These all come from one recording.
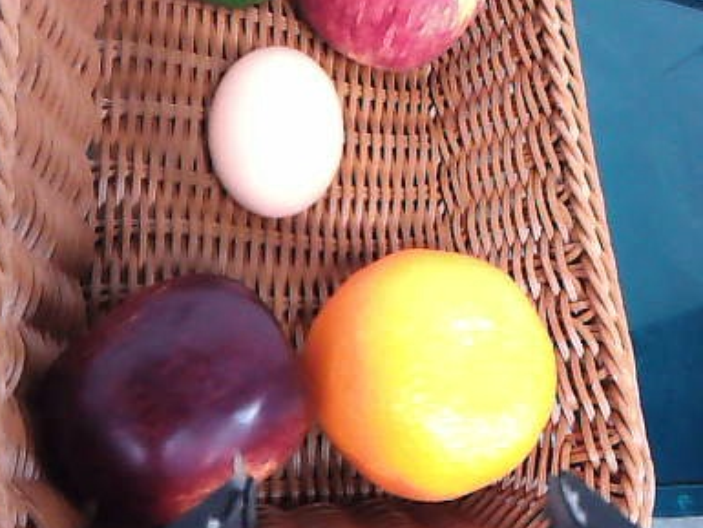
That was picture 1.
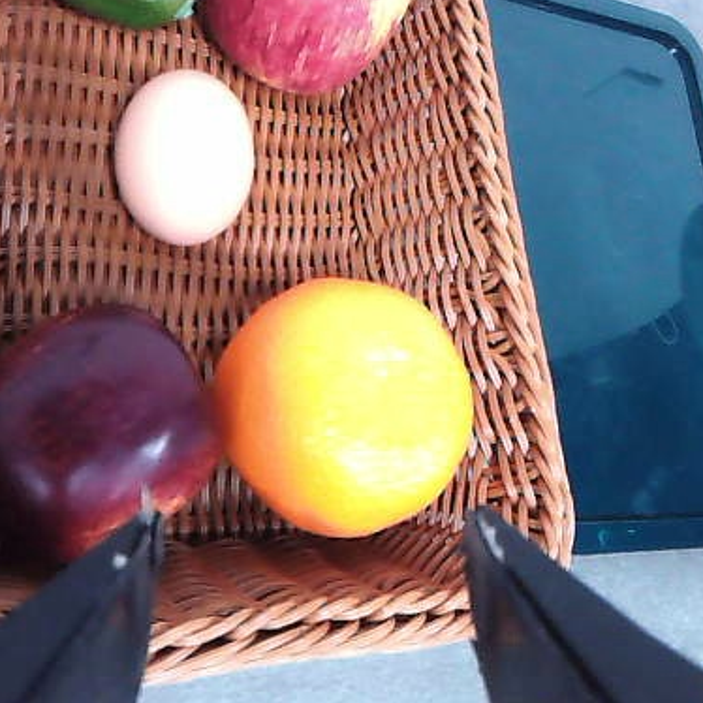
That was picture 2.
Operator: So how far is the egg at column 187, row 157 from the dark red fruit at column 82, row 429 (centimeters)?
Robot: ~10.0 centimeters
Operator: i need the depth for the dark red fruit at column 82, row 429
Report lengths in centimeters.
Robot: ~20.1 centimeters
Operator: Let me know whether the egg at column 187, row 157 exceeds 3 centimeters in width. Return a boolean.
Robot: true
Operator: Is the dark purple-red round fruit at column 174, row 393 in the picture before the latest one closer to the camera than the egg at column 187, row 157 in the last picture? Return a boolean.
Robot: true
